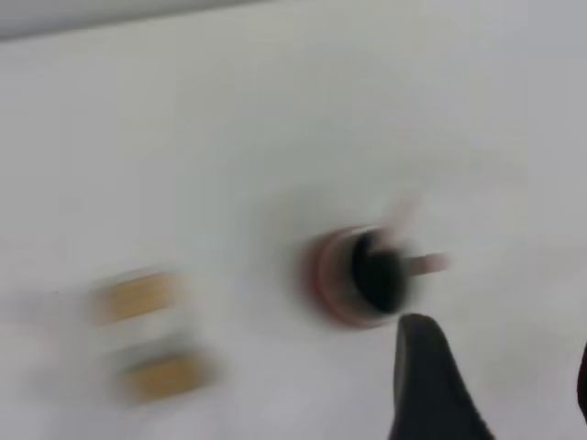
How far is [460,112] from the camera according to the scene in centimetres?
62.1

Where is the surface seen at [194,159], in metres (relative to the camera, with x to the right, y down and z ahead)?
(-0.100, -0.064, 0.538)

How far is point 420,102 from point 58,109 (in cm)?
36.4

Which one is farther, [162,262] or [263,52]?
[263,52]

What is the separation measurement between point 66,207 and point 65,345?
0.12 m

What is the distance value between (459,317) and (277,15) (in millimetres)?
367

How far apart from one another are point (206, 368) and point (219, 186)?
170mm

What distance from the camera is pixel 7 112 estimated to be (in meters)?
0.50

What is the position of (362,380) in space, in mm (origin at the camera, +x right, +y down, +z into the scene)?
(61, 149, 542)

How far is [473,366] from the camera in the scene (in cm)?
57.1

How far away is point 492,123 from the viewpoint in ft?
2.04

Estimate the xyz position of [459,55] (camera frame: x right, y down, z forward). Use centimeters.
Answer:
(17.9, -19.2, 63.4)

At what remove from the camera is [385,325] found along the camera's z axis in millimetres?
562

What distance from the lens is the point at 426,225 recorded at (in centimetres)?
58.7

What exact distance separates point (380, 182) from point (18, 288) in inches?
13.83

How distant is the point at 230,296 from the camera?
0.52 meters

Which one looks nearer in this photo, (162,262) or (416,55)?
(162,262)

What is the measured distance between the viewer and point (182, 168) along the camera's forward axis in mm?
533

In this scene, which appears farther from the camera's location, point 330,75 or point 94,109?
point 330,75

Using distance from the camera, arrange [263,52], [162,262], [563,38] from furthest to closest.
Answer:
[563,38], [263,52], [162,262]

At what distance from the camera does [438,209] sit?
0.59 meters

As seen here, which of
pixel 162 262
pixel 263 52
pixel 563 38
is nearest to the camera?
pixel 162 262

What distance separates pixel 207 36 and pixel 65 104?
15.4 centimetres
